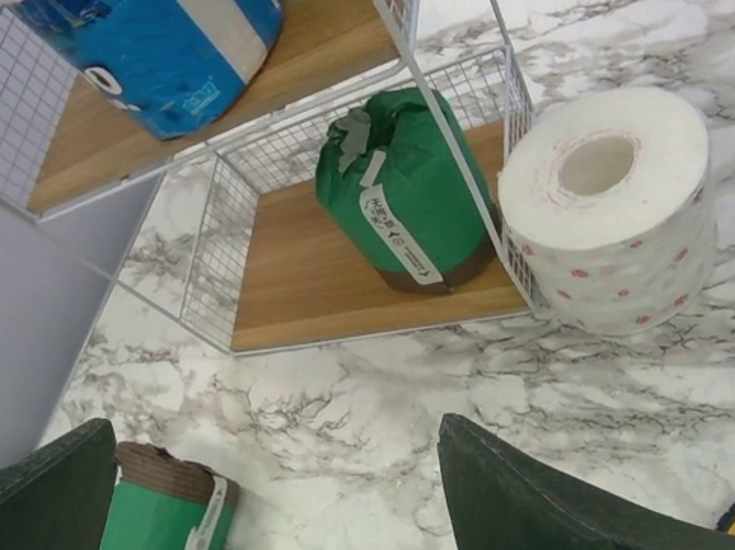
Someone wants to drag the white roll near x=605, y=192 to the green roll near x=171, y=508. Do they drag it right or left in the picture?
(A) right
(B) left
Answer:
(B) left
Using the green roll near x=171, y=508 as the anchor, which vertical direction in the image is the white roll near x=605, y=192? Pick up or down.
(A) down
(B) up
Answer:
(B) up
